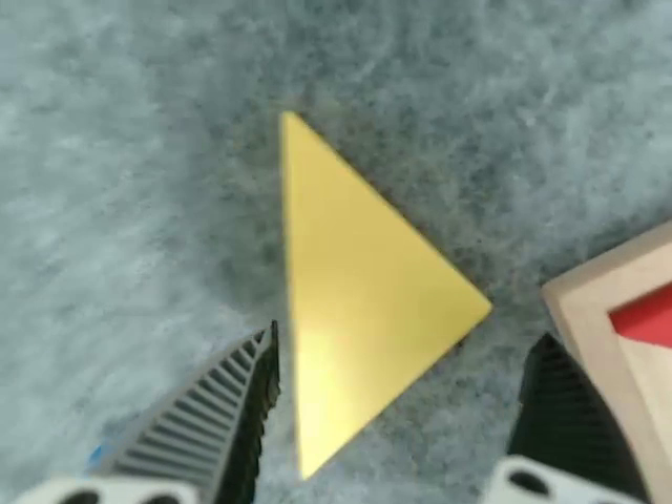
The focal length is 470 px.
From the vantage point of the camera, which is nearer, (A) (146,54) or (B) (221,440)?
(B) (221,440)

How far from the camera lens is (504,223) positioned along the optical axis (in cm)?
12.6

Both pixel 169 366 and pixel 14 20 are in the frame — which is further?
pixel 169 366

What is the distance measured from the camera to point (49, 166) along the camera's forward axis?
0.12 m

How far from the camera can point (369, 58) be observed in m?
0.12

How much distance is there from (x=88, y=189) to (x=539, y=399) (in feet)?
0.39

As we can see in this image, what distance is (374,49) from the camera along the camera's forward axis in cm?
11.4

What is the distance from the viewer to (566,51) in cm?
11.3

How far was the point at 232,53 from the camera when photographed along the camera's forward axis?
0.12 meters

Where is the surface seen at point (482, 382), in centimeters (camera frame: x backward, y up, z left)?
(-13.8, -3.7, -4.3)

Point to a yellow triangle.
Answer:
[357,303]

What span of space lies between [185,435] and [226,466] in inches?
0.41

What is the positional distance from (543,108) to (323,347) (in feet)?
0.26

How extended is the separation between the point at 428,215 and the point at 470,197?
0.46 inches

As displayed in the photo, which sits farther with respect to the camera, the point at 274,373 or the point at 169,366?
the point at 169,366

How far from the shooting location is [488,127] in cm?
11.8

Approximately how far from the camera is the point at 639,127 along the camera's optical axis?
118mm

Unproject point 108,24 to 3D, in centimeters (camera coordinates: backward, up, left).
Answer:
(-11.4, 5.5, 5.4)
